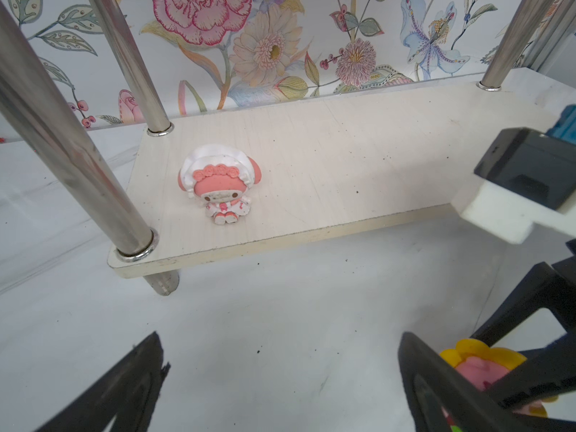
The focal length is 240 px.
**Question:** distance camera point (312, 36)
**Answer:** about 45.2 centimetres

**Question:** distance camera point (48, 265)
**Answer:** about 24.8 centimetres

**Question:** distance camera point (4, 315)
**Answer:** about 21.6 centimetres

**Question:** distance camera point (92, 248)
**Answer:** about 26.1 centimetres

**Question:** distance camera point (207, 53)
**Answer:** about 41.9 centimetres

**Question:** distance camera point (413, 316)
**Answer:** about 22.1 centimetres

